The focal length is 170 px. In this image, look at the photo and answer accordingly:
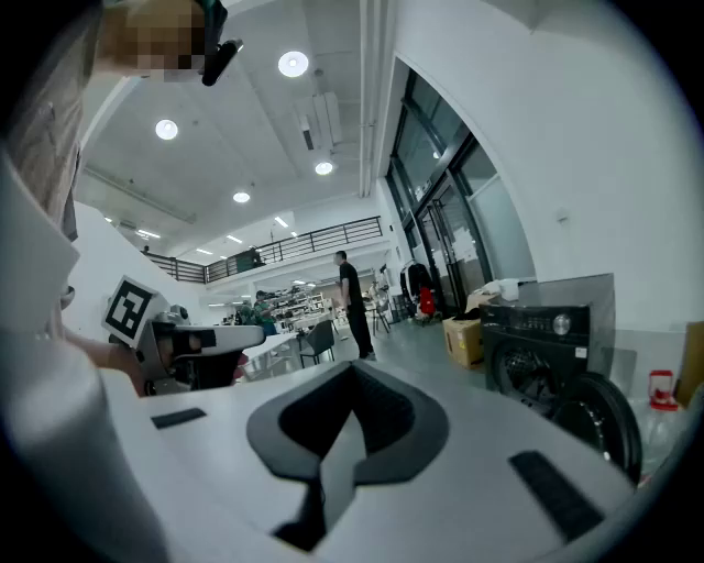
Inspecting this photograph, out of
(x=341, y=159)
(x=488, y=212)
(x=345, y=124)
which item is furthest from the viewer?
(x=341, y=159)

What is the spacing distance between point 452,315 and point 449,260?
1.145 m

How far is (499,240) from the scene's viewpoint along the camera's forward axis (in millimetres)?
1562

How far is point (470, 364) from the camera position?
52.87 inches

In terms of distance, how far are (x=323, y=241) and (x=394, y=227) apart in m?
2.469

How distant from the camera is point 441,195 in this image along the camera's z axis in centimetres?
245.9

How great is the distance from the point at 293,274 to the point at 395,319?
368.5cm

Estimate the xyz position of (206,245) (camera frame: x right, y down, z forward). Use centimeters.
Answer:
(-570.6, -130.2, 522.2)

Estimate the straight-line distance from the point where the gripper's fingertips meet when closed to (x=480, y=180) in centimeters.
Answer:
257.4

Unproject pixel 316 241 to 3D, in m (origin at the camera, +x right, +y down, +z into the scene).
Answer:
(-1.225, -1.320, 5.671)

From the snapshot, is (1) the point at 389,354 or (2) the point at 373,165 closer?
(1) the point at 389,354

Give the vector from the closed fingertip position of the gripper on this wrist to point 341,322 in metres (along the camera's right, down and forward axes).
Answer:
(-0.299, 1.374, 5.121)

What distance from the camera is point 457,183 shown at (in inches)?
77.02

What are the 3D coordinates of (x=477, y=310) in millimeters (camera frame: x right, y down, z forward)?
(1437, 362, 1584)

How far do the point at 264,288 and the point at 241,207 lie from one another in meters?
3.084

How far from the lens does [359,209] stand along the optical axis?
5845 mm

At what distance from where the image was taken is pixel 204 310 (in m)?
4.288

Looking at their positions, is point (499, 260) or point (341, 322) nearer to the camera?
point (499, 260)

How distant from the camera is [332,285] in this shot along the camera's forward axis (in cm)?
594.5

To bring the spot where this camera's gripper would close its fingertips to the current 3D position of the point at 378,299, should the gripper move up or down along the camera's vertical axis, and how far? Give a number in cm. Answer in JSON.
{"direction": "down", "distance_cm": 53.5}

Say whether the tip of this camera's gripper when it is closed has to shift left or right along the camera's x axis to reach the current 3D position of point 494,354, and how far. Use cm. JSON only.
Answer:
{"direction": "right", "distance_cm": 76.0}

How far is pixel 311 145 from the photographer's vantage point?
325.4 cm

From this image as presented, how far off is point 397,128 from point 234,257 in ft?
21.562

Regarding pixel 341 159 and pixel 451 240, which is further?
pixel 341 159

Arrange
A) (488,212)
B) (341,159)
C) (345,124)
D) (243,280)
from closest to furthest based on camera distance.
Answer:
1. (488,212)
2. (345,124)
3. (341,159)
4. (243,280)

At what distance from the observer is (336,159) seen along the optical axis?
4364 mm

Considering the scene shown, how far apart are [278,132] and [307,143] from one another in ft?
2.819
